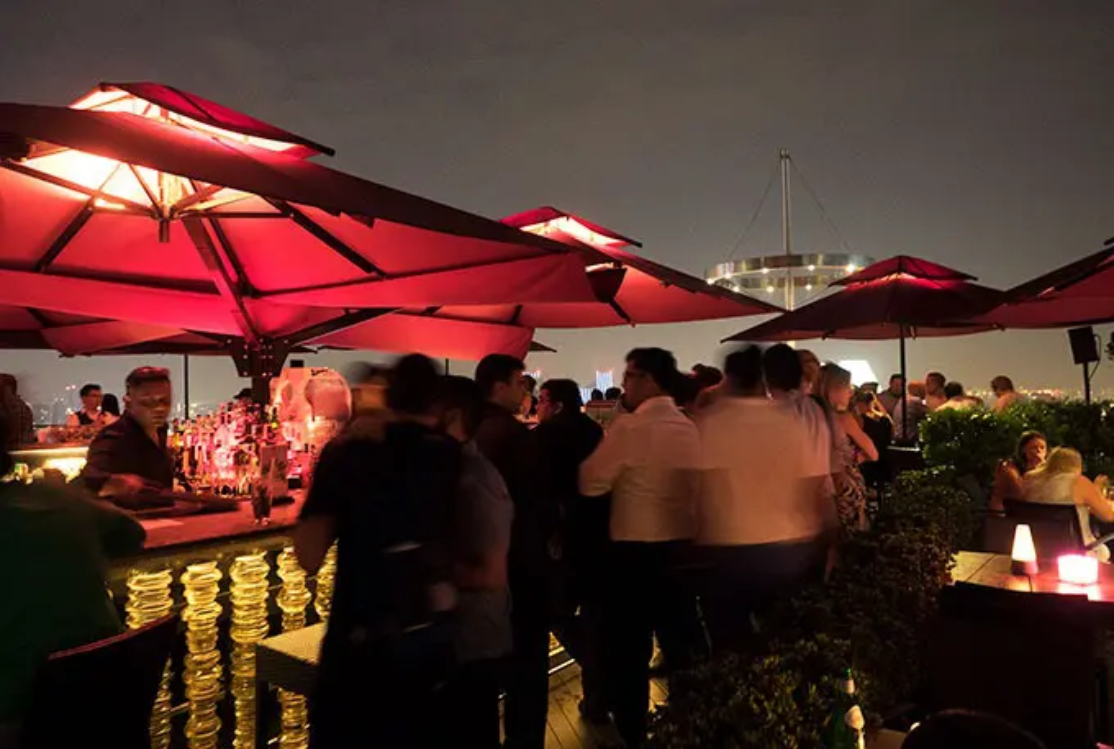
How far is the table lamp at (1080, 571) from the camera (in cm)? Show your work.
Opposite edges: (1056, 569), (1098, 569)
True size ≈ 20.1 cm
Apparent size = 1098 − 1056 = 42 px
Focal length ≈ 840 px
Depth = focal length × true size / apparent size = 840 × 20.1 / 42 = 402.0 cm
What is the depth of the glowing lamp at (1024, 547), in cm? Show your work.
Opposite edges: (1022, 524), (1026, 576)
True size ≈ 26.4 cm
Apparent size = √((1026 − 1022)² + (576 − 524)²) = 52 px
Depth = focal length × true size / apparent size = 840 × 26.4 / 52 = 426.5 cm
